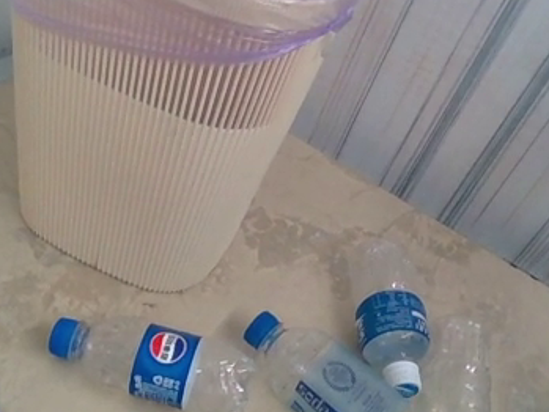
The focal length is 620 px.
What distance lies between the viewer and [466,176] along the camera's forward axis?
82.1 centimetres

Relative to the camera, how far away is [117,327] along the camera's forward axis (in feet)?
1.53

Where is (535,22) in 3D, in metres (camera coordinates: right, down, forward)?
(0.294, -0.206, 0.702)

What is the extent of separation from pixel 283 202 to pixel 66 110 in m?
0.32

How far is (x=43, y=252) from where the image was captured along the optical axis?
1.812 ft

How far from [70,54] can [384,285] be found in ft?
1.14

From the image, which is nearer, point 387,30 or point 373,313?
point 373,313

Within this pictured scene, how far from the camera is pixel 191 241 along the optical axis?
0.51m

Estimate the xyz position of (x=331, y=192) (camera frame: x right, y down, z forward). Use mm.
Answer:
(69, -16, 761)

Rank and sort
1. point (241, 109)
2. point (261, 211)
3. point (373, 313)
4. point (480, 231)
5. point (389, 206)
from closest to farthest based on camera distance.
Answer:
point (241, 109) < point (373, 313) < point (261, 211) < point (389, 206) < point (480, 231)

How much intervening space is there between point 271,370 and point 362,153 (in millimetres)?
441

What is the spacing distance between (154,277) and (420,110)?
440mm

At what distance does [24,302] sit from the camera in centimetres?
50.6

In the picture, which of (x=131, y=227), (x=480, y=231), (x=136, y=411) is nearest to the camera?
(x=136, y=411)

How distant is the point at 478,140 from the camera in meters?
0.79

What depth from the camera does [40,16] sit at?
1.338ft

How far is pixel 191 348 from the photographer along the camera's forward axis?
17.82 inches

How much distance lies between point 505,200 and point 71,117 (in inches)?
22.85

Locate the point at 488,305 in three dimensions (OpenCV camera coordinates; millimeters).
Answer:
(243, 114, 698)

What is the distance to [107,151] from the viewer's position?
1.502ft

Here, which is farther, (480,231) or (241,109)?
(480,231)

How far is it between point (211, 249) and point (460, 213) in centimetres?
44.2

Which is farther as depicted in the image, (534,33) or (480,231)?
(480,231)
